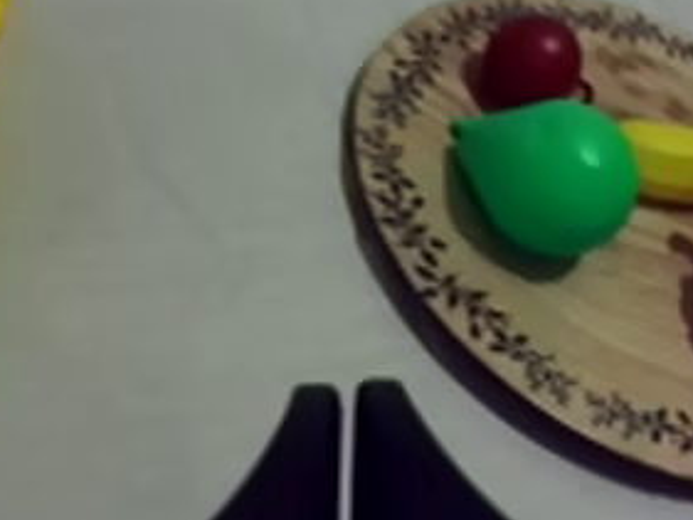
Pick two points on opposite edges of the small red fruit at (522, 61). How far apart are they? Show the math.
Real size ~ 5.0 cm
Edges: (482, 61), (580, 61)
Apparent size = 580 - 482 = 98 px
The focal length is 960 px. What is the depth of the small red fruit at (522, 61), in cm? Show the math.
Distance = focal length * real size / apparent size = 960 * 5.0 / 98 = 49.0 cm
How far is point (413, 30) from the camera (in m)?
0.49
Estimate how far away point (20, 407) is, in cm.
30.9
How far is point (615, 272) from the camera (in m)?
0.42
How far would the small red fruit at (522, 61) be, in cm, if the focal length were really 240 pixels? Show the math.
Distance = focal length * real size / apparent size = 240 * 5.0 / 98 = 12.2 cm
